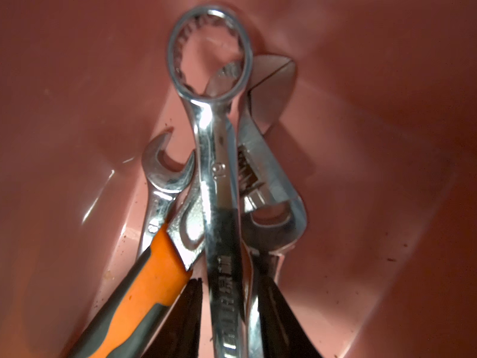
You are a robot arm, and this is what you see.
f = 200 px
fingertip-to-small wrench near (168,183) distance:
5.5 cm
gripper aim correction toward the round-cornered salmon-pink storage box near (392,143):
7.4 cm right / 6.0 cm up
fingertip plane to the round-cornered salmon-pink storage box near (392,143):
2.5 cm
